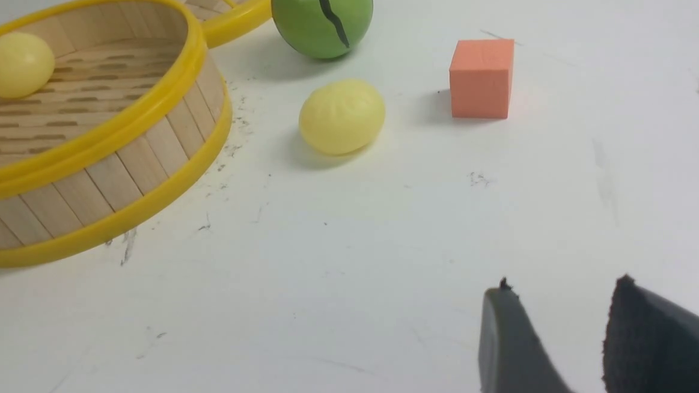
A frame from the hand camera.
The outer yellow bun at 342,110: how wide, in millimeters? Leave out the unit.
52
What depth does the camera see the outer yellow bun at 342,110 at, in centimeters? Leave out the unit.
31.0
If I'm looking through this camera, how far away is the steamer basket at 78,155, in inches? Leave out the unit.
11.4
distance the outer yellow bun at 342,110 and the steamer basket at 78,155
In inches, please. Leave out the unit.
5.7
